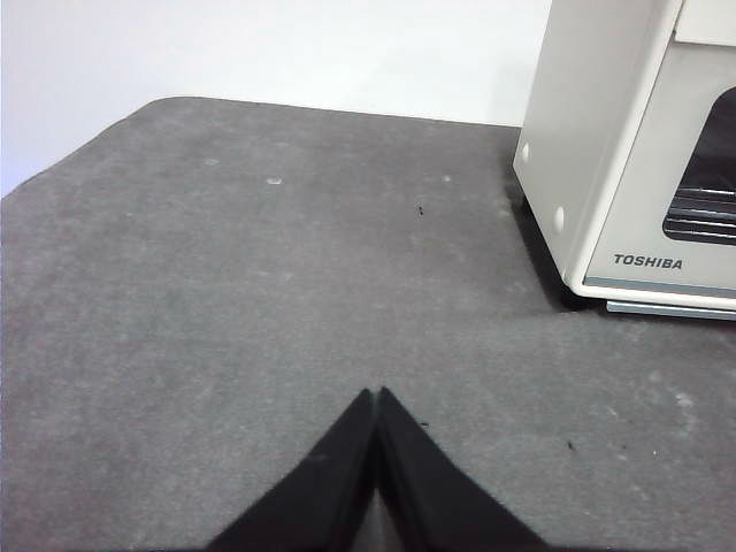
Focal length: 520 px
Of the spot at pixel (499,282) and the spot at pixel (413,177), the camera is farther from the spot at pixel (413,177).
Looking at the spot at pixel (576,376) and the spot at pixel (476,39), the one further back is the spot at pixel (476,39).
The spot at pixel (353,422) sits 102 mm from the camera.
In this image, the depth of the spot at pixel (634,326) is roughly 353 mm.
Relative to the camera, the spot at pixel (718,306) sits at a depth of 331 mm.
The segment joining the spot at pixel (634,326) and the spot at pixel (476,39) has a length of 454 mm.
